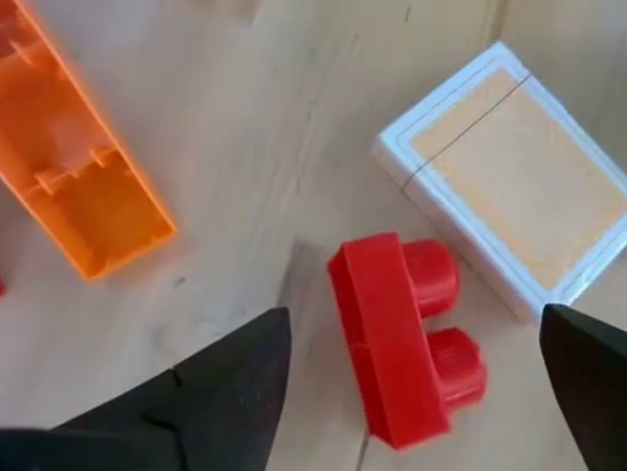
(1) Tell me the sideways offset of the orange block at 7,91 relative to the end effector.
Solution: 117 millimeters left
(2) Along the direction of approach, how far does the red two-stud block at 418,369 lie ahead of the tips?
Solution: 22 millimeters
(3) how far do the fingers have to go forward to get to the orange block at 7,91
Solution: 42 millimeters
